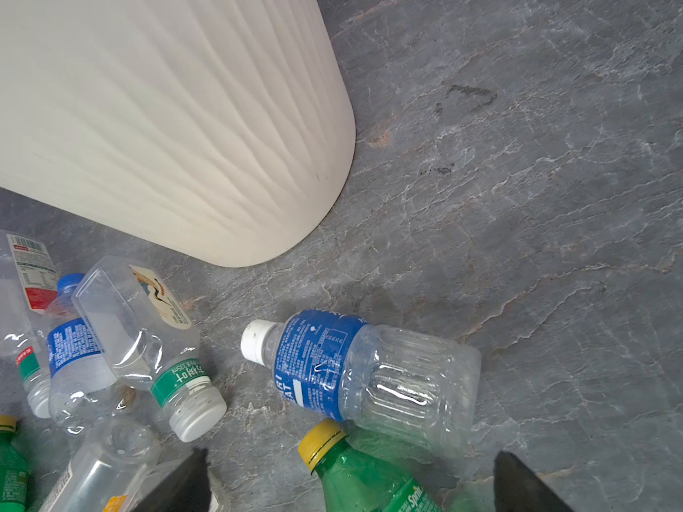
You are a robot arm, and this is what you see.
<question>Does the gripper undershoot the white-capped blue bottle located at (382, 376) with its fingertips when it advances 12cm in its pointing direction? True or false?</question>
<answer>False.</answer>
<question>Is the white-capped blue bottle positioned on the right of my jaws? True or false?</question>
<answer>True.</answer>
